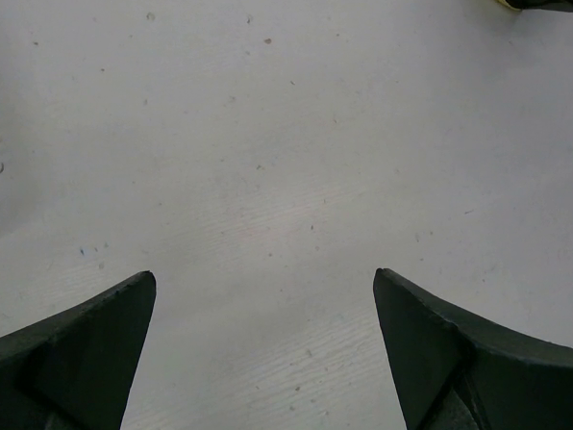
In this image, the depth of the point at 398,373 is roughly 4.8 inches.
In this image, the depth of the point at 530,266 is roughly 14.5 inches.
In this image, the depth of the point at 359,228 is roughly 13.4 inches.
In this image, the depth of the point at 519,390 is roughly 2.4 inches.
In this image, the depth of the point at 213,182 is roughly 12.6 inches.
In this image, the depth of the point at 420,158 is roughly 14.3 inches.
